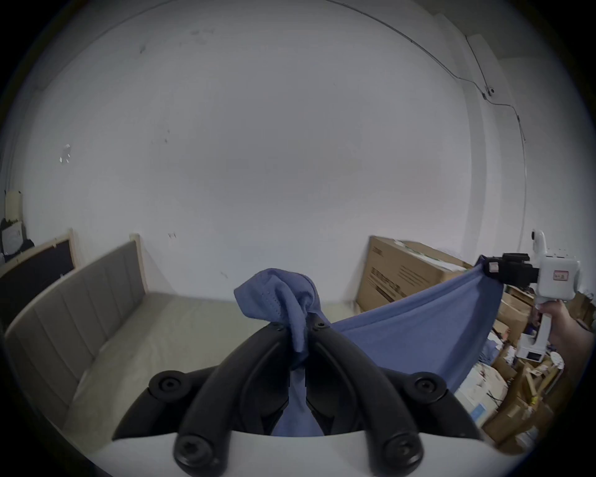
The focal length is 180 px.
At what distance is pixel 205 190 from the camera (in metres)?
0.854

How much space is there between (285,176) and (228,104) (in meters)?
0.550

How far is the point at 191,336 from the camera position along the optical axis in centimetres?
65.9

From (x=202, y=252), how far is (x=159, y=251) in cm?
30.4

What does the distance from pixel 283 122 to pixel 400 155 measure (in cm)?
83.7

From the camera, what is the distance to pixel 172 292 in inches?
36.73

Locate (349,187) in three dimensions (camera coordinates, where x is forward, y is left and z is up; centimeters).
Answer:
(101.9, -31.5, 31.5)

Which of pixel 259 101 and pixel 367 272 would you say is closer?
pixel 259 101

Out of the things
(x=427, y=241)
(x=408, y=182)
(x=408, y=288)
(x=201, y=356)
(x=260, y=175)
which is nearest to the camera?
(x=201, y=356)

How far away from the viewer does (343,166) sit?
977 mm

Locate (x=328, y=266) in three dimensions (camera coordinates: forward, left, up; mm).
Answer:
(1124, -194, -180)

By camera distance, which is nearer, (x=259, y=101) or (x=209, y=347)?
(x=209, y=347)

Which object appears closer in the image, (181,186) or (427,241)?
(181,186)

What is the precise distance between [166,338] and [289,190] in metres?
1.002

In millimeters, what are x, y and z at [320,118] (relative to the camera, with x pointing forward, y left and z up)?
(873, -129, 706)

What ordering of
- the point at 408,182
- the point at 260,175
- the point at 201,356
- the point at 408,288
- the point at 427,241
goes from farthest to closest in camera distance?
the point at 427,241 → the point at 408,182 → the point at 260,175 → the point at 408,288 → the point at 201,356

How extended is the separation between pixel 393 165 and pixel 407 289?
82.2 cm

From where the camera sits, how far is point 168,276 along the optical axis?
0.914 metres

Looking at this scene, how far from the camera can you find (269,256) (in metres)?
1.023

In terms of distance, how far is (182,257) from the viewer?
912 mm

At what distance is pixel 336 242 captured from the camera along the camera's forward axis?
109.3cm

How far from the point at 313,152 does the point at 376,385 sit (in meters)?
1.034

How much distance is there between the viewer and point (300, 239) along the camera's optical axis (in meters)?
1.038
